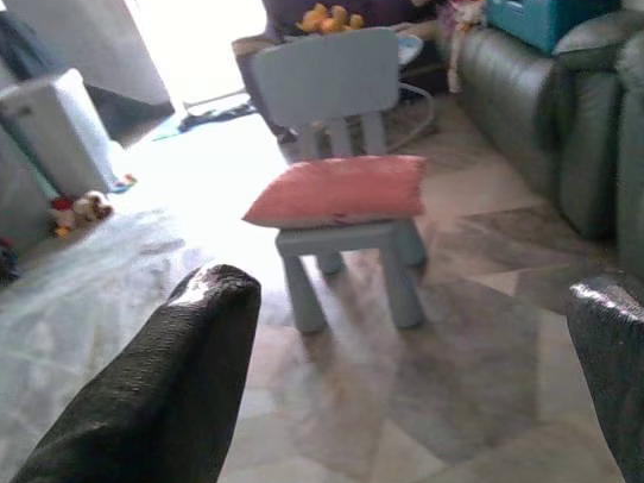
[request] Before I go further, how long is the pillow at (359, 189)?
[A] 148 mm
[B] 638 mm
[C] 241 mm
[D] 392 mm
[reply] D
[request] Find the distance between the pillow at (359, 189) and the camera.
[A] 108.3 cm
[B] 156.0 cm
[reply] A
